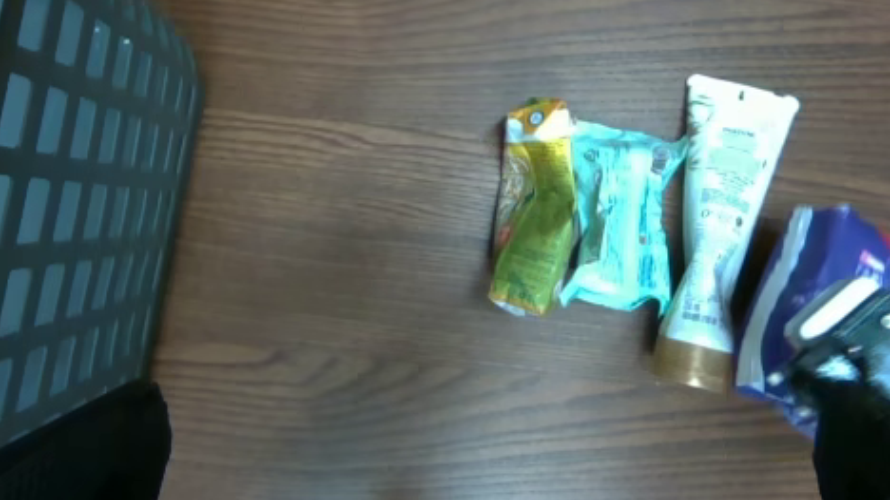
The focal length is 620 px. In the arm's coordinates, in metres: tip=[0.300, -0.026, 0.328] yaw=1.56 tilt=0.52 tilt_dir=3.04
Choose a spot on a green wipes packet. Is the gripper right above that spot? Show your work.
Green wipes packet: at (624, 164)
Going straight down, the gripper lands at: (454, 276)
Error right in the picture ≈ 0.110 m
Error up in the picture ≈ 0.075 m
Picture right, in the arm's axes = (cos(yaw), sin(yaw)) = (cos(1.56), sin(1.56)) = (0.011, 1.000)
Picture up, in the arm's axes = (-sin(yaw), cos(yaw)) = (-1.000, 0.011)
Move = error right × picture right + error up × picture up = 0.110 × (0.011, 1.000) + 0.075 × (-1.000, 0.011) = (-0.074, 0.111) m
Goal = tip + move = (0.300, -0.026) + (-0.074, 0.111) = (0.226, 0.085) m
Distance to move = √((-0.074)² + 0.111²) = 0.133 m
Lined up (within 0.02 m)? 0.133 ≥ 0.02, so no
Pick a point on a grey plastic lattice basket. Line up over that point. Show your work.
Grey plastic lattice basket: at (37, 84)
Going straight down, the gripper lands at: (454, 276)
Error right in the picture ≈ -0.159 m
Error up in the picture ≈ 0.083 m
Picture right, in the arm's axes = (cos(yaw), sin(yaw)) = (cos(1.56), sin(1.56)) = (0.011, 1.000)
Picture up, in the arm's axes = (-sin(yaw), cos(yaw)) = (-1.000, 0.011)
Move = error right × picture right + error up × picture up = -0.159 × (0.011, 1.000) + 0.083 × (-1.000, 0.011) = (-0.085, -0.158) m
Goal = tip + move = (0.300, -0.026) + (-0.085, -0.158) = (0.215, -0.184) m
Distance to move = √((-0.085)² + (-0.158)²) = 0.179 m
Lined up already (within 0.02 m)? 0.179 ≥ 0.02, so no
